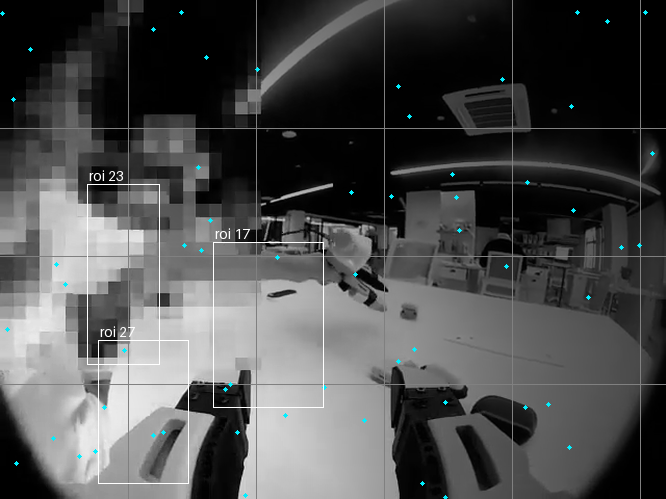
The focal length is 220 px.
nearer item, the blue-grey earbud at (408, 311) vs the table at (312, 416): table
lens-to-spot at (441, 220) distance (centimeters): 374.7
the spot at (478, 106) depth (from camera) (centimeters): 138.5
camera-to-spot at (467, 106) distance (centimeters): 145.9
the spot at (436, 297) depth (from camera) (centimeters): 77.7
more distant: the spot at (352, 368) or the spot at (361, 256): spot at (361, 256)
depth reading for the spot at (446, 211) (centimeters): 368.6
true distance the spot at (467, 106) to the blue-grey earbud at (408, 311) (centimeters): 232.7
